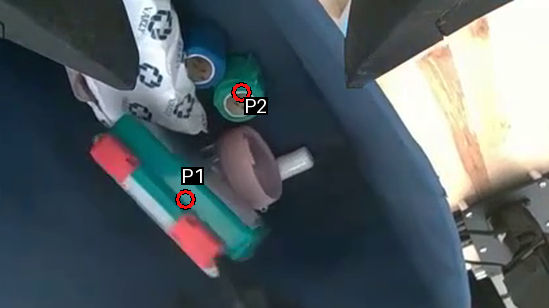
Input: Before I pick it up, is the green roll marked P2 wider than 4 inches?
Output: no
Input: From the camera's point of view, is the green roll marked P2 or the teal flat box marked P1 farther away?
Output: the green roll
